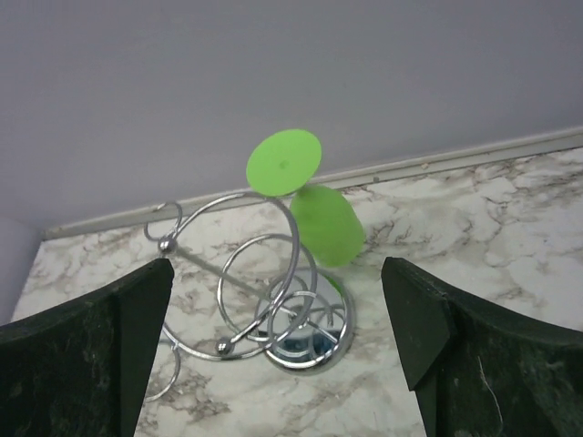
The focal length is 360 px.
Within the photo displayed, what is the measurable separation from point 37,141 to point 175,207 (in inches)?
9.76

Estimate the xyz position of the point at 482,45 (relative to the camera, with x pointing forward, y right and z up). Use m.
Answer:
(0.395, 0.211, 0.195)

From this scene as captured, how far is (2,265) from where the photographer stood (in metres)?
0.77

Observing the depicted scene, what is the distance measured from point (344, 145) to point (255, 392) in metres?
0.38

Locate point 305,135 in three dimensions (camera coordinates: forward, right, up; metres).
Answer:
(0.337, 0.012, 0.080)

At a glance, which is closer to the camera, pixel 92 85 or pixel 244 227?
pixel 92 85

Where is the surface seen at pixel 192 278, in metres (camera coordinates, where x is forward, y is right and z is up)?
(0.615, -0.173, -0.099)

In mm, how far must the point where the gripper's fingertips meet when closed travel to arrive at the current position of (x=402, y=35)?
349

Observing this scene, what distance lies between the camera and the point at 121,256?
0.70 meters

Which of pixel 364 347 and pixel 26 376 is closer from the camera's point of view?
pixel 26 376

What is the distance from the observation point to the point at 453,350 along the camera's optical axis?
8.8 centimetres

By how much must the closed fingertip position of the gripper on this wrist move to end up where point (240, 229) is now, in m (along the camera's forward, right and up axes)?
(0.473, -0.084, 0.001)

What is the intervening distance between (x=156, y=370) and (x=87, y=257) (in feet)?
1.05

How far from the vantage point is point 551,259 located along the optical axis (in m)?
0.43

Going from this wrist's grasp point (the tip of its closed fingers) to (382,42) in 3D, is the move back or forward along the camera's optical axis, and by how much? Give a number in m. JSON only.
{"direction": "forward", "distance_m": 0.247}

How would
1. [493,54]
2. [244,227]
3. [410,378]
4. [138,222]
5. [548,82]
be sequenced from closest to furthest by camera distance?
[410,378] < [493,54] < [548,82] < [244,227] < [138,222]

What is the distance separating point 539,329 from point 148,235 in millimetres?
693

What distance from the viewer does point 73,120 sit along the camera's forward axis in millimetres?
519

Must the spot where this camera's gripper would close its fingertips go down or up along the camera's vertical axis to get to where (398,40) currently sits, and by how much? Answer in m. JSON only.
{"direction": "up", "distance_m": 0.217}

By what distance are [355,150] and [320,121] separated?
0.09 meters

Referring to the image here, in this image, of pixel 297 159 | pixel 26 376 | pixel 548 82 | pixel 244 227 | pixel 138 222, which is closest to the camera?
pixel 26 376

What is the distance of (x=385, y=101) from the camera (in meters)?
0.47

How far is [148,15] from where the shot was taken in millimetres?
375

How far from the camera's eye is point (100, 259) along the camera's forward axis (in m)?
0.72

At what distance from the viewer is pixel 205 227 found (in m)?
0.66

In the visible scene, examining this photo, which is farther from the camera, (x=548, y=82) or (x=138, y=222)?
(x=138, y=222)

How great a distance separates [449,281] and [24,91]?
612 mm
